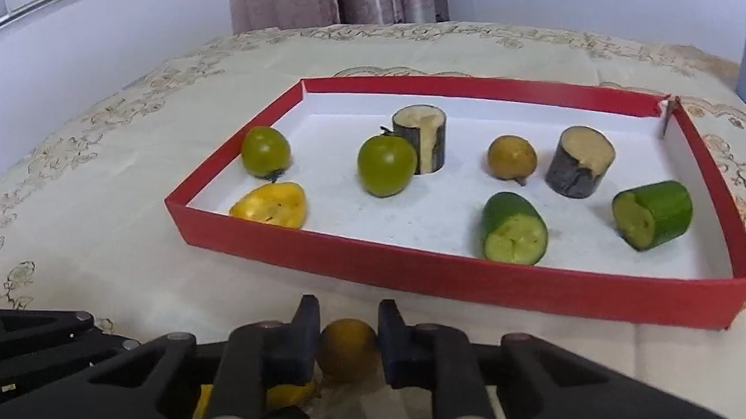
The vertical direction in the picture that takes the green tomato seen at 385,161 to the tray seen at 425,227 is down.
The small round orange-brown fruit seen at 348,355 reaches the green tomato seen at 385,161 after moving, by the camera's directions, 0.021 metres right, 0.075 metres up and 0.105 metres forward.
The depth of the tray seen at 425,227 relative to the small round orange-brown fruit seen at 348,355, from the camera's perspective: farther.
